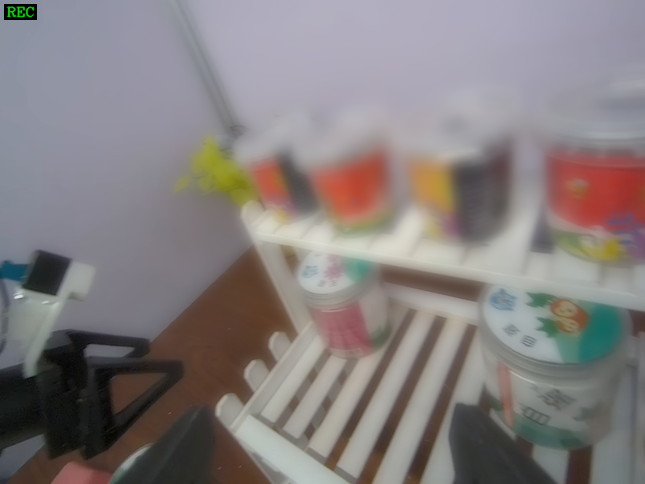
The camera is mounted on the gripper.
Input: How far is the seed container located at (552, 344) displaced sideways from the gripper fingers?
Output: Right 136 mm
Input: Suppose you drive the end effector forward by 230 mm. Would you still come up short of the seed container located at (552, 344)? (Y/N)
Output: N
